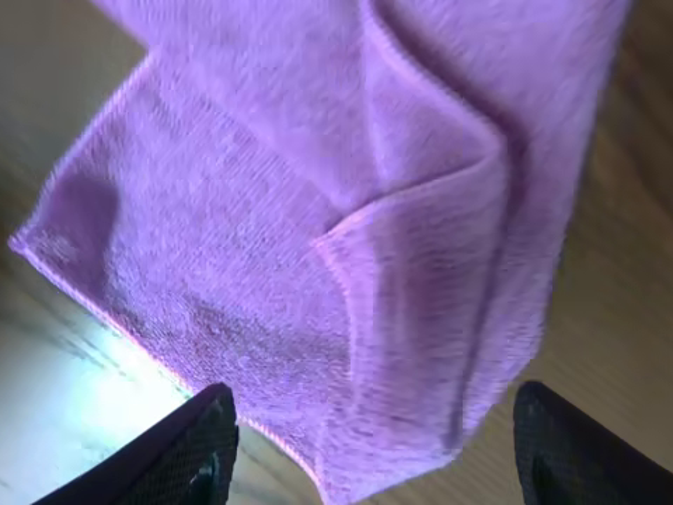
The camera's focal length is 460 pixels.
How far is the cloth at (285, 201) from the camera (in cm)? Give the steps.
Real size ≈ 19.2 cm
Opposite edges: (75, 146), (551, 271)
Size in pixels = √((551 - 75)² + (271 - 146)²) = 492 px
Depth = focal length × real size / size in pixels = 460 × 19.2 / 492 = 18.0 cm
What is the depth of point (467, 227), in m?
0.17
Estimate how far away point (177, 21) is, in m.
0.16
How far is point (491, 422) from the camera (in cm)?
19.3
